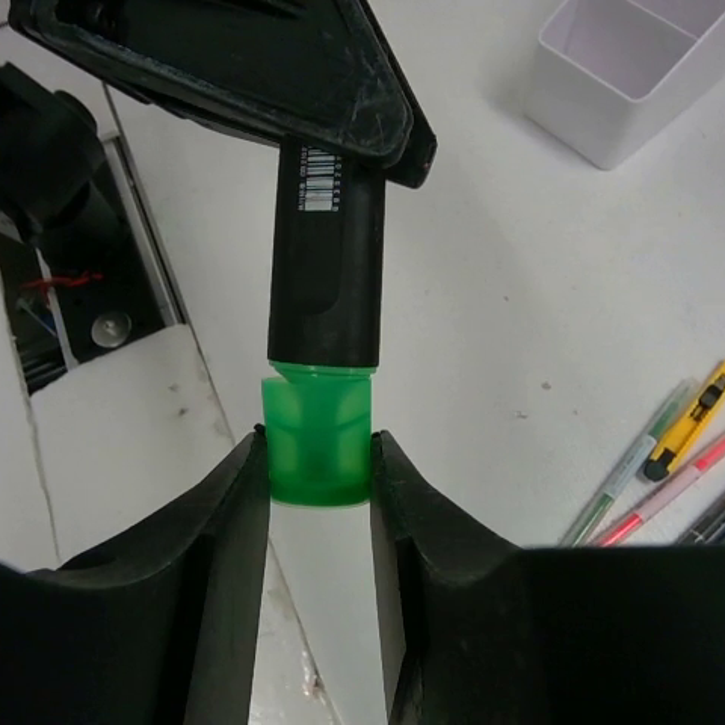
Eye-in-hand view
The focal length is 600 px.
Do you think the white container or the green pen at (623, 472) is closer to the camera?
The green pen, I think.

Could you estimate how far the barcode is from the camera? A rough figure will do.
The depth is 5 inches.

